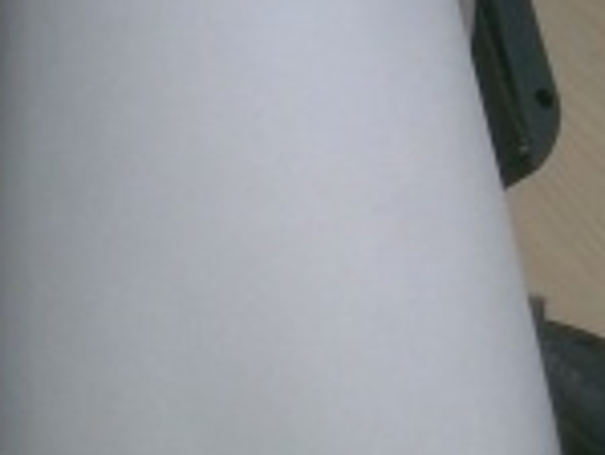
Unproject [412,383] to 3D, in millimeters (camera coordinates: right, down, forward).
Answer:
(7, 11, 62)

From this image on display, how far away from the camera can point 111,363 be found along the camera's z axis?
61mm

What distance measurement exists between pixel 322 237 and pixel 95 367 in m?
0.019

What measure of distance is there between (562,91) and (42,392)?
38.5cm

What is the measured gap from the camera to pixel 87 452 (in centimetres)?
5.8

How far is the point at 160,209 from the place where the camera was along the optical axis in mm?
65

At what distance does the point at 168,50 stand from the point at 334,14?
0.047ft

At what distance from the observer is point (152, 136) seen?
0.224 feet

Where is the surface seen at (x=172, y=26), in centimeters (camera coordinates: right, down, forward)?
(-1.1, -1.6, 7.3)

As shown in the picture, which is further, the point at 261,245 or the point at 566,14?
the point at 566,14

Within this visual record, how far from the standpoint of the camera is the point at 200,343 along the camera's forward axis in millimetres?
60

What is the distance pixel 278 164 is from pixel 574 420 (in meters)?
0.034

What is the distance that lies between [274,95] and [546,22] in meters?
0.438

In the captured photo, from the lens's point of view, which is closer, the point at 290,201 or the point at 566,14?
the point at 290,201

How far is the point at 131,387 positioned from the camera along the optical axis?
59 millimetres

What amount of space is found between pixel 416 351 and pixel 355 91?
0.072 feet

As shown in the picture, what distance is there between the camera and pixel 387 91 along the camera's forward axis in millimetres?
75

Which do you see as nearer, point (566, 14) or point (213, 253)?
point (213, 253)

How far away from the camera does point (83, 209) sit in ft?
0.221

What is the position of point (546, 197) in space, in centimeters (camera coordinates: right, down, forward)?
(8.5, -1.0, 33.4)

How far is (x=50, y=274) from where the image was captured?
66mm
